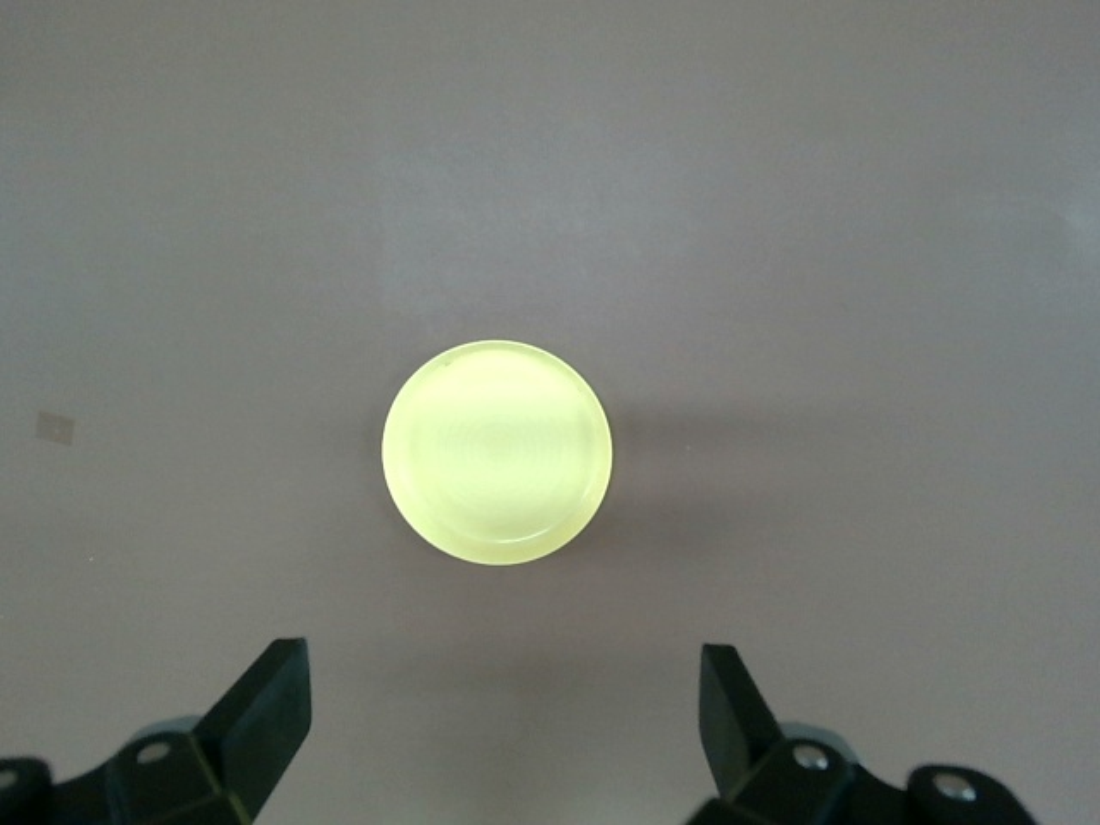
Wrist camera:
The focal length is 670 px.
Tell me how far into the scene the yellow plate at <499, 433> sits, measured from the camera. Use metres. 0.549
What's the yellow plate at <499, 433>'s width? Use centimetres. 18.7
